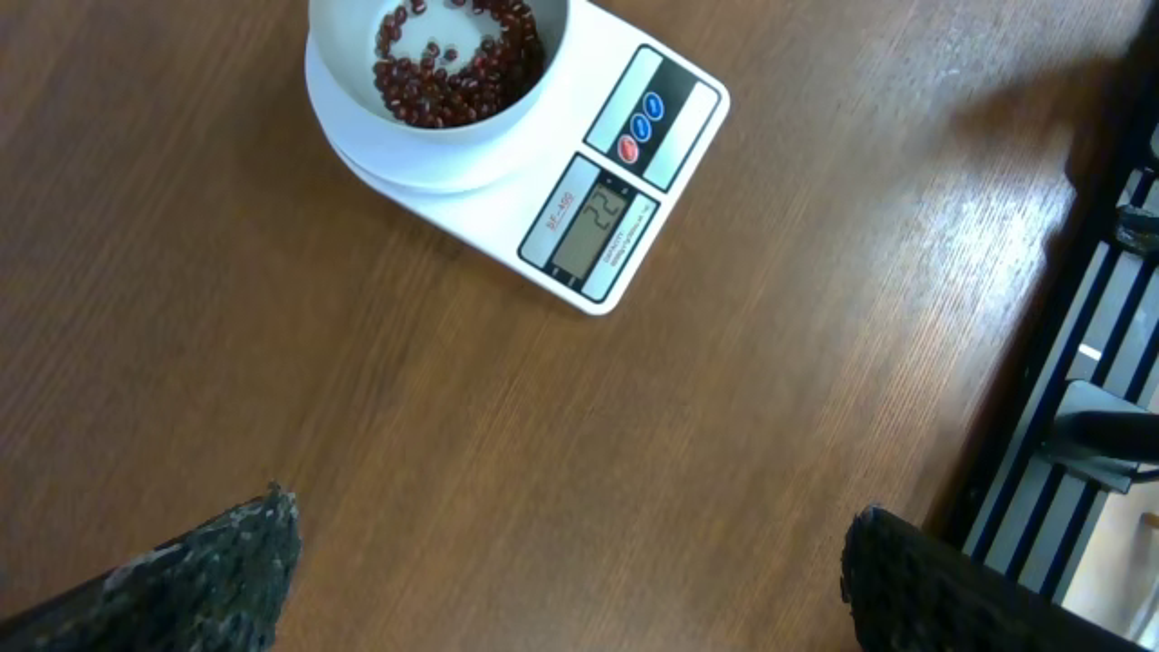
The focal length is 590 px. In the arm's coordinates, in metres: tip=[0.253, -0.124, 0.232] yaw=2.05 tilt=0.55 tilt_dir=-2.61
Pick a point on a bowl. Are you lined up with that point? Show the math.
Bowl: pixel (348, 62)
Going straight down, the gripper lands at: (591, 424)
Error right in the picture ≈ -0.122 m
Error up in the picture ≈ 0.182 m
Picture right, in the arm's axes = (cos(yaw), sin(yaw)) = (cos(2.05), sin(2.05)) = (-0.461, 0.887)
Picture up, in the arm's axes = (-sin(yaw), cos(yaw)) = (-0.887, -0.461)
Move = error right · picture right + error up · picture up = -0.122 · (-0.461, 0.887) + 0.182 · (-0.887, -0.461) = (-0.105, -0.192) m
Goal = tip + move = (0.253, -0.124) + (-0.105, -0.192) = (0.148, -0.316) m
Distance to move = √((-0.105)² + (-0.192)²) = 0.219 m
Lined up (within 0.02 m)? 0.219 ≥ 0.02, so no
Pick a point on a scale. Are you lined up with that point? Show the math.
Scale: pixel (556, 192)
Going straight down, the gripper lands at: (591, 424)
Error right in the picture ≈ -0.019 m
Error up in the picture ≈ 0.127 m
Picture right, in the arm's axes = (cos(yaw), sin(yaw)) = (cos(2.05), sin(2.05)) = (-0.461, 0.887)
Picture up, in the arm's axes = (-sin(yaw), cos(yaw)) = (-0.887, -0.461)
Move = error right · picture right + error up · picture up = -0.019 · (-0.461, 0.887) + 0.127 · (-0.887, -0.461) = (-0.104, -0.075) m
Goal = tip + move = (0.253, -0.124) + (-0.104, -0.075) = (0.149, -0.199) m
Distance to move = √((-0.104)² + (-0.075)²) = 0.128 m
Lined up (within 0.02 m)? 0.128 ≥ 0.02, so no
